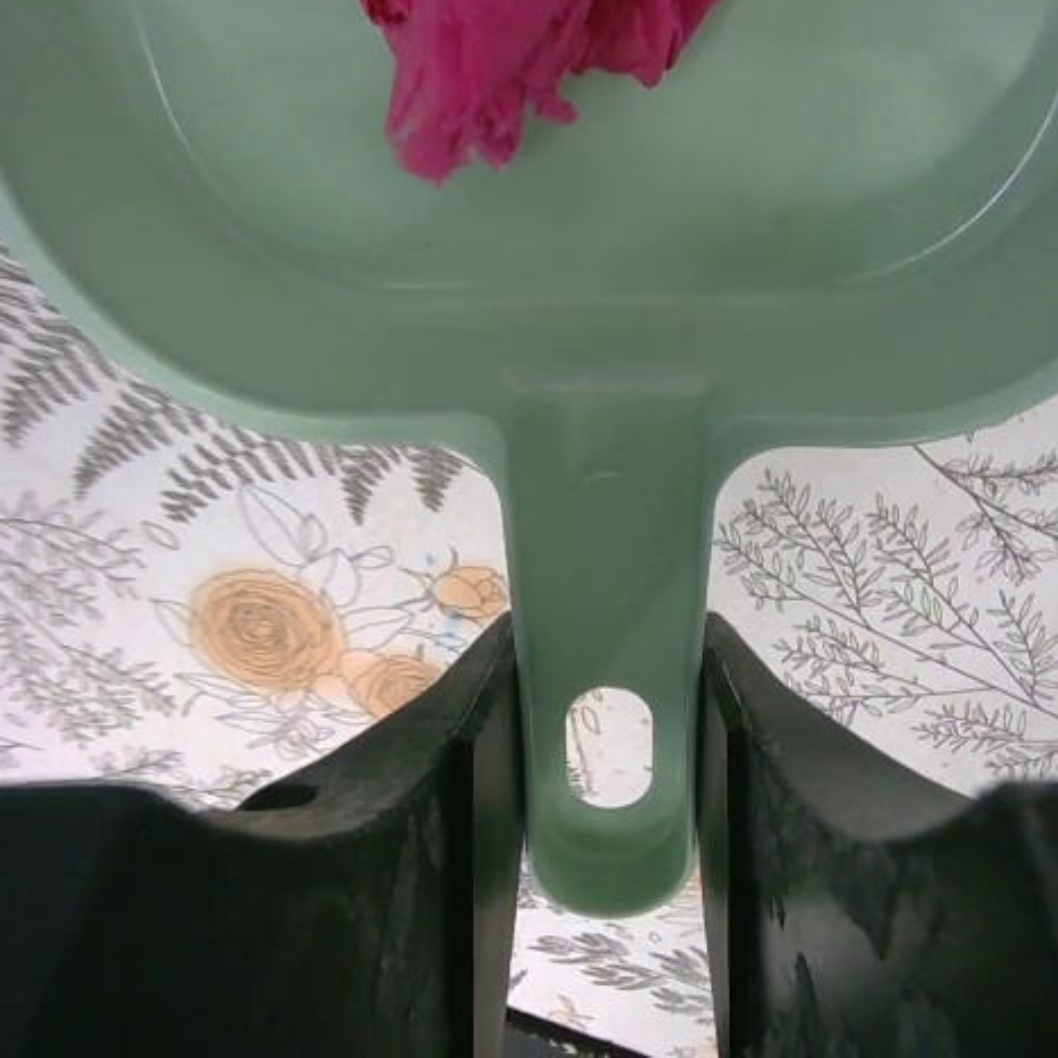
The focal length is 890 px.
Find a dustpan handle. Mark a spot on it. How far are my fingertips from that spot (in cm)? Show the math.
Where the fingertips would meet: pixel (605, 639), depth: about 14.9 cm
Dustpan handle: pixel (610, 485), depth: about 11.1 cm
Ahead = object depth - fingertip depth = 11.1 - 14.9 = -3.8 cm
Right of the fingertips: about 0.1 cm
Down from the fingertips: about -2.4 cm
Distance = sqrt(ahead^2 + right^2 + down^2) = sqrt((-3.8)^2 + 0.1^2 + (-2.4)^2) = 4.5 cm
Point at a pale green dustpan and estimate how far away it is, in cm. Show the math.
Pixel: (907, 195)
Edges: (609, 80), (609, 911)
Apparent size = 911 - 80 = 831 px
Actual size: about 11.5 cm
Distance from the camera = focal length * actual size / apparent size = 890 * 11.5 / 831 = 12.3 cm
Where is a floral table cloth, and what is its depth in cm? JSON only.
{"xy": [141, 592], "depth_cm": 22.6}
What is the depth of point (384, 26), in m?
0.109
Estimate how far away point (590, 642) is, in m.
0.120
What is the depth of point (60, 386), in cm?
19.7
